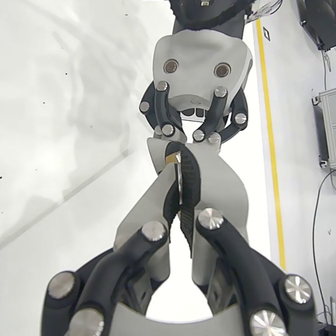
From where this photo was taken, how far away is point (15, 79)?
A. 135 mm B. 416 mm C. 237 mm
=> C
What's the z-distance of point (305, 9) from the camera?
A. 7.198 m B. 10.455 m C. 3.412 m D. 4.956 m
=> C
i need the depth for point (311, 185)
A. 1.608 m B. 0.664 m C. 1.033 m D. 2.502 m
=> D
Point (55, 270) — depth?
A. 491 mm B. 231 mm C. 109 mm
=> B
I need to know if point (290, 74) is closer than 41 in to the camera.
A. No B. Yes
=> A
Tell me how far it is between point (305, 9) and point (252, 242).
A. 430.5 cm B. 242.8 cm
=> A
